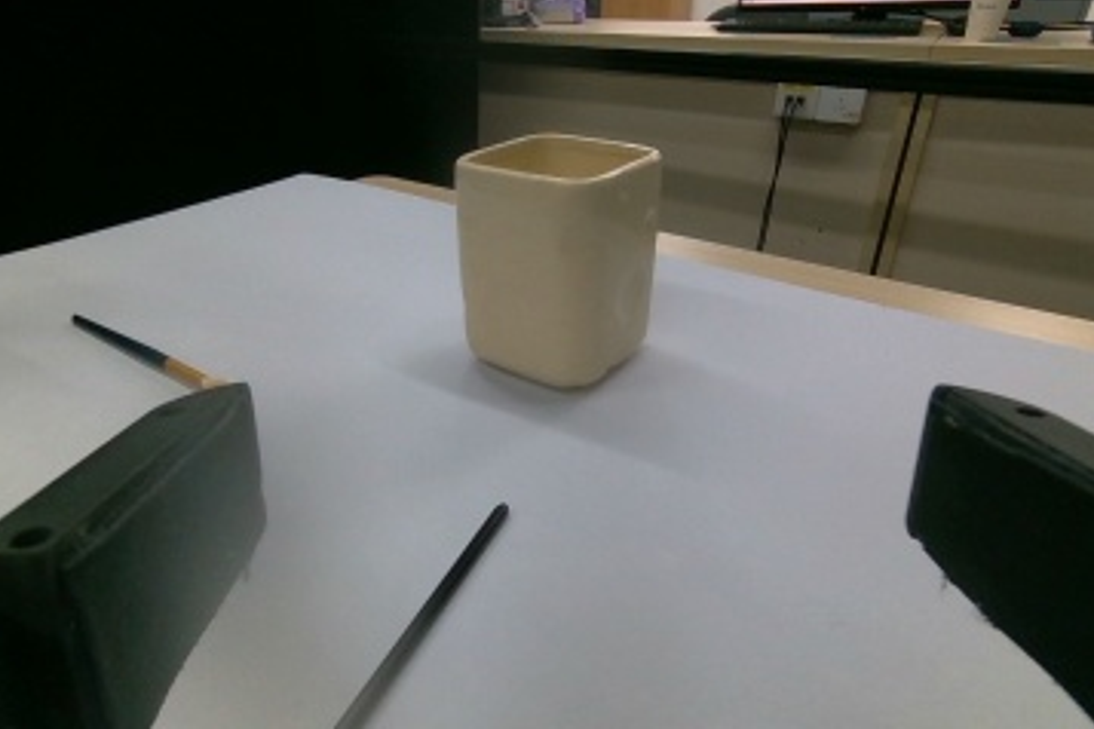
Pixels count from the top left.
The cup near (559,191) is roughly 0.097m across.
